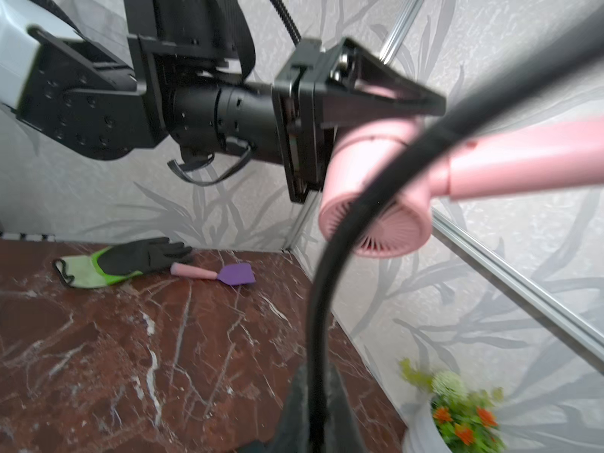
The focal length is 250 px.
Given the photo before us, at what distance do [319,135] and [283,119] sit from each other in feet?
0.08

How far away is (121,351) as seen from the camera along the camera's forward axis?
0.43m

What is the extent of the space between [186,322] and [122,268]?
16.6 cm

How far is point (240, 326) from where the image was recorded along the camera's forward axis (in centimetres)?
57.0

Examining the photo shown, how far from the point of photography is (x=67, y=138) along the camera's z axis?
20.3 centimetres

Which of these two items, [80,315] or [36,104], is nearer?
[36,104]

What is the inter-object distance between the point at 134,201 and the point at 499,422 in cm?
90.8

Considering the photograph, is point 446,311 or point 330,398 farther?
point 446,311

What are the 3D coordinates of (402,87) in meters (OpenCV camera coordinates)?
(0.066, -0.084, 0.163)

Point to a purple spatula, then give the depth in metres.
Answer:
[215,274], 0.640 metres

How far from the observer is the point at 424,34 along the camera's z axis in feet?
2.15

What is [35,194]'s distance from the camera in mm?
552

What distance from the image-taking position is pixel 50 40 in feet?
0.57

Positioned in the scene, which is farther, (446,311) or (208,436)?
(446,311)

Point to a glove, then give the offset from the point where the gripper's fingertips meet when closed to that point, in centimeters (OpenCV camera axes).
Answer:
(117, 263), offset (-37.9, 1.8, 44.0)

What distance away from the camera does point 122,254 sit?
0.56m

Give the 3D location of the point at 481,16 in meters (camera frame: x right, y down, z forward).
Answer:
(0.405, -0.441, 0.553)

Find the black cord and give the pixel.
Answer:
[325,293]

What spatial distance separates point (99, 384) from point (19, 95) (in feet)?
1.22

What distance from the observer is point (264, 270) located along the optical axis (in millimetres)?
764
